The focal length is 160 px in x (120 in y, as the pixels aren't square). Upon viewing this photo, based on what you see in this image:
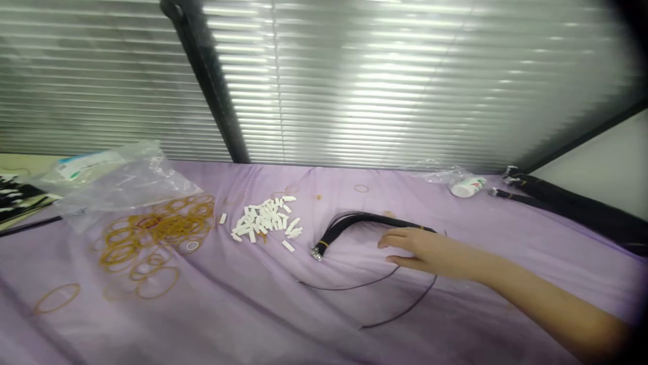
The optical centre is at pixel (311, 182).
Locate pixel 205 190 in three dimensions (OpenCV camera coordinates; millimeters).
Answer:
(-302, 31, 454)

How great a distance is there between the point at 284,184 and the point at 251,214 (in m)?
0.154

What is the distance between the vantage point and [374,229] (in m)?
0.365

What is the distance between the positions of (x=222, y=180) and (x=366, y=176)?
46.7 centimetres

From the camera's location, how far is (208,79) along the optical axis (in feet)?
1.218

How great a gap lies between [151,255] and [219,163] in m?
0.390

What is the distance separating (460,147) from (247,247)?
74.0 centimetres

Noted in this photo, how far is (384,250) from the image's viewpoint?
32.3 cm

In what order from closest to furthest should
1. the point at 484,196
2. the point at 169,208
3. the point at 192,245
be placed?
1. the point at 192,245
2. the point at 169,208
3. the point at 484,196

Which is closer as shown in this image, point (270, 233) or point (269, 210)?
point (270, 233)

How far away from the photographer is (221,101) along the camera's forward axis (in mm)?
418

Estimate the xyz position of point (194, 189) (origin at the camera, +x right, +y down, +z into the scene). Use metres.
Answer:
(-0.319, 0.026, 0.434)

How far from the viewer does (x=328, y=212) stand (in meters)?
0.409

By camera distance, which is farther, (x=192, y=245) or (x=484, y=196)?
(x=484, y=196)

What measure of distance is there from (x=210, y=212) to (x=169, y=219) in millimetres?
84

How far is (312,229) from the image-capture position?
1.185 ft

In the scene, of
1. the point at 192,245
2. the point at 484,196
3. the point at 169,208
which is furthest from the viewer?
the point at 484,196

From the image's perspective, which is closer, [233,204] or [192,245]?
[192,245]

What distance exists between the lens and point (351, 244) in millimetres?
336

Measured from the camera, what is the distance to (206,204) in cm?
41.1

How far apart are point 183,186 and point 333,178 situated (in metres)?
0.436

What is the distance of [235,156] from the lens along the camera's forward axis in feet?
1.830

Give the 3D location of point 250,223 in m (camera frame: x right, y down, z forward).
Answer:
(-0.139, 0.126, 0.364)
